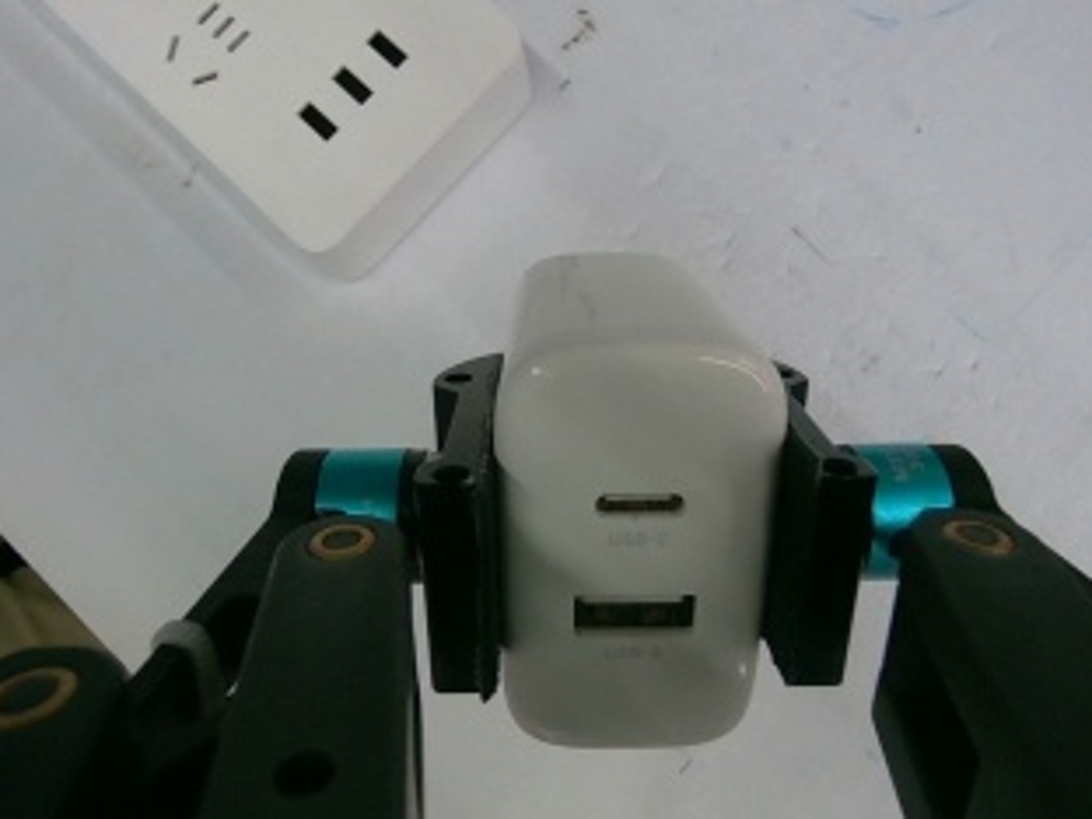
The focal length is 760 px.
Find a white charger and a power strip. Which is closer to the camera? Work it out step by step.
White charger: at (638, 428), depth ≈ 8.4 cm
Power strip: at (341, 99), depth ≈ 21.0 cm
Depths: 8.4 < 21.0
Closer to the camera: white charger
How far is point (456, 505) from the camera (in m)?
0.081
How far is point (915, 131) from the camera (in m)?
0.227
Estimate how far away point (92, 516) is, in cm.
23.5
